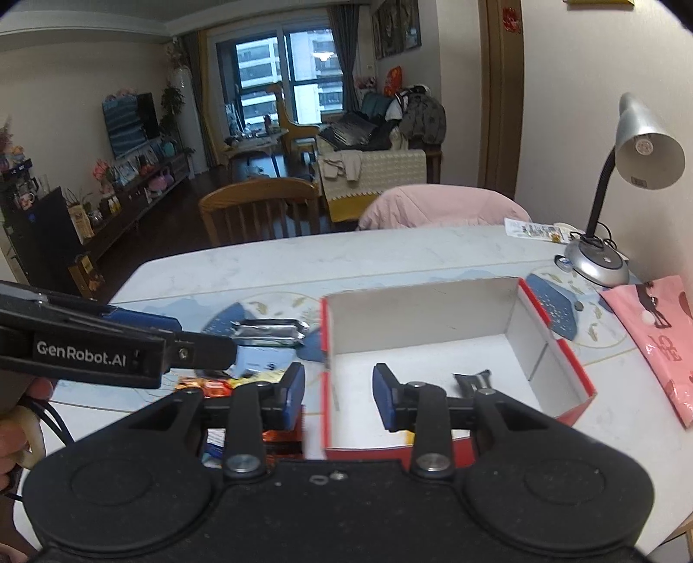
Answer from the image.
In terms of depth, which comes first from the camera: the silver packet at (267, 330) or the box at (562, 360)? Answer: The box is closer to the camera.
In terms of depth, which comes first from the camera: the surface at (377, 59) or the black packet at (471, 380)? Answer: The black packet at (471, 380) is closer to the camera.
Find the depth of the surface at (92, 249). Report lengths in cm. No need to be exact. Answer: I'd estimate 211 centimetres.
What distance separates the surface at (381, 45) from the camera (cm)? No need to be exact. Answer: I'd estimate 298 centimetres.
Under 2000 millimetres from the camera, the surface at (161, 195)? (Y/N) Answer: N
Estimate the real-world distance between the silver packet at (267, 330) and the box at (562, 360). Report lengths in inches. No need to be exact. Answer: approx 16 inches
